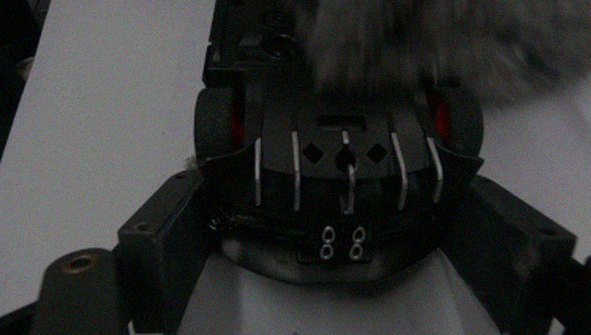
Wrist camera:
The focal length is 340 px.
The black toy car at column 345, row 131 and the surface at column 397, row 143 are 1 cm apart.
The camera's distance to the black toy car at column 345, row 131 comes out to 7 cm.
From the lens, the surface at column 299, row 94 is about 8 cm away.
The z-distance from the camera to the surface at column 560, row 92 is 14 cm.
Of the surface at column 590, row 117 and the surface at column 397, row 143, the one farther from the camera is the surface at column 590, row 117.
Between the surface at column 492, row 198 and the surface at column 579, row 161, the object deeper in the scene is the surface at column 579, row 161.
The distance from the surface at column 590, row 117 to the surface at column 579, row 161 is 2 cm.
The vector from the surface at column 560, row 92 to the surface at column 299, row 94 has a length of 12 cm.
